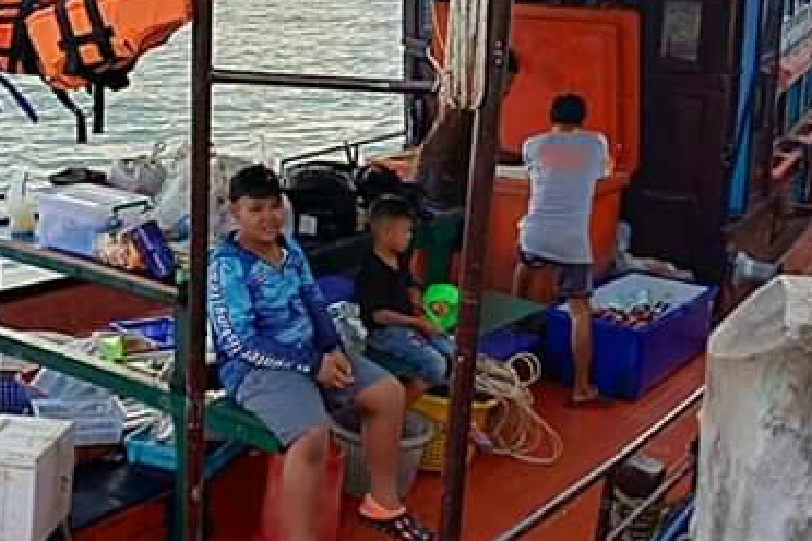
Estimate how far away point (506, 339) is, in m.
5.832
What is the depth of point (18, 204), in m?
4.602
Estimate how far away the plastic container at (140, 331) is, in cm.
500.0
